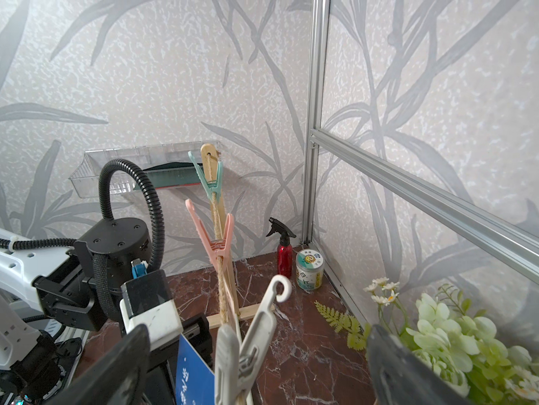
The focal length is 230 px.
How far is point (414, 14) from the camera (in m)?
0.365
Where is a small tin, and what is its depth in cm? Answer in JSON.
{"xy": [310, 260], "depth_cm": 67.7}
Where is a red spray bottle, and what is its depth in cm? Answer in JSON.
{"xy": [285, 252], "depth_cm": 69.6}
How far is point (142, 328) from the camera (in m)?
0.090
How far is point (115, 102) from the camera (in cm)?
57.4
